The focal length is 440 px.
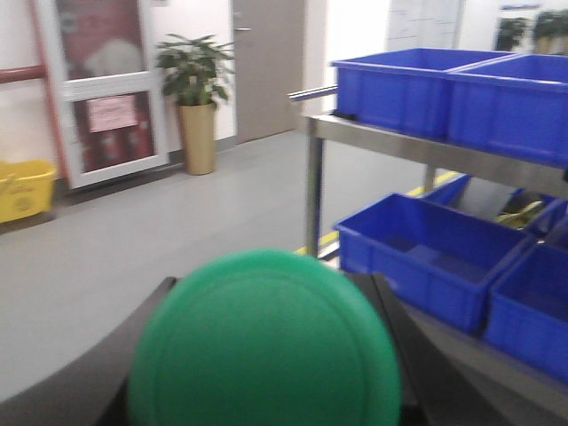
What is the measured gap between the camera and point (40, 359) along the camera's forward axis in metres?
1.65

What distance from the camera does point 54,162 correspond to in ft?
9.80

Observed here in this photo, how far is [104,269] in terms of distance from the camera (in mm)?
2219

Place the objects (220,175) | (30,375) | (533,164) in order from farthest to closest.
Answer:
1. (220,175)
2. (30,375)
3. (533,164)

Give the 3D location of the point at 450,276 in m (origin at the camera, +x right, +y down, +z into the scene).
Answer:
(0.446, 0.210, 1.110)

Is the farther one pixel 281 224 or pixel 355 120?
pixel 281 224

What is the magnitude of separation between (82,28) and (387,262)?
94.06 inches

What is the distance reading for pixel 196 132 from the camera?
3309 millimetres

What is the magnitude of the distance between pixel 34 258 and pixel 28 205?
46.6 cm

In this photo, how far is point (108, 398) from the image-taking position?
6.8cm

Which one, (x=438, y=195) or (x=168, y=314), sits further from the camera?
(x=438, y=195)

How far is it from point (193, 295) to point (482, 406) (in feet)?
0.16

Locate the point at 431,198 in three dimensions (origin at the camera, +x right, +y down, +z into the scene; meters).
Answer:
(0.569, 0.018, 1.580)

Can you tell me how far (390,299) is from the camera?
0.329 feet

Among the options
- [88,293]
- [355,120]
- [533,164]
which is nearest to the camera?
[533,164]

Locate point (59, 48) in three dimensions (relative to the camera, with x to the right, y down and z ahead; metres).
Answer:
(-1.277, -0.866, 2.635)

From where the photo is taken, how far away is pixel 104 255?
2.34 meters

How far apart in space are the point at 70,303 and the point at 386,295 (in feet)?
6.99

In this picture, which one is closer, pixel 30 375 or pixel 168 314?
pixel 168 314

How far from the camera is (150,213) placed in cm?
281.0

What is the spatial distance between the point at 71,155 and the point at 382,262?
2327 mm

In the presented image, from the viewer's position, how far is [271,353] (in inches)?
2.86

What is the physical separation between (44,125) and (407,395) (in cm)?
323.2
